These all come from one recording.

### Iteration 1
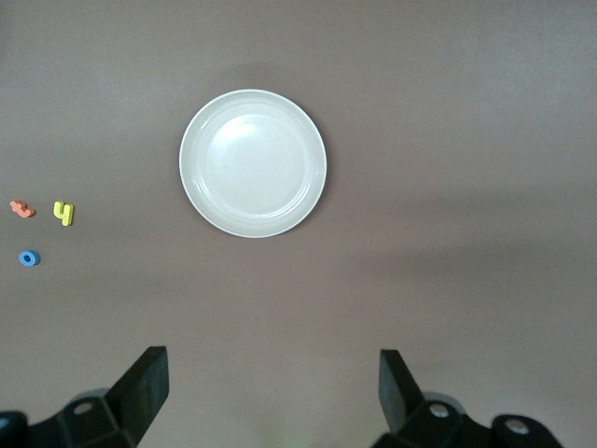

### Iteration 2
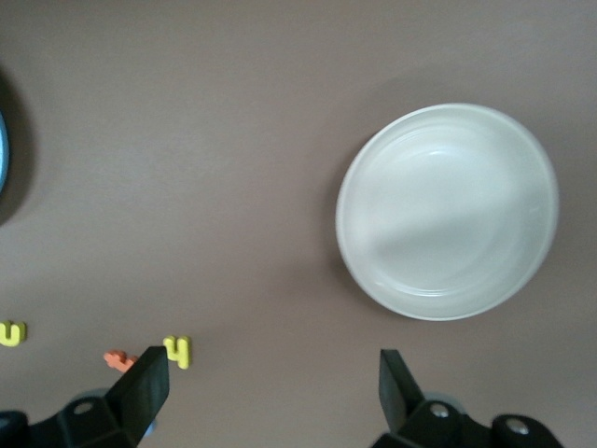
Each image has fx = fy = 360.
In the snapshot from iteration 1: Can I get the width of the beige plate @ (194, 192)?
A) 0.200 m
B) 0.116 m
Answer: A) 0.200 m
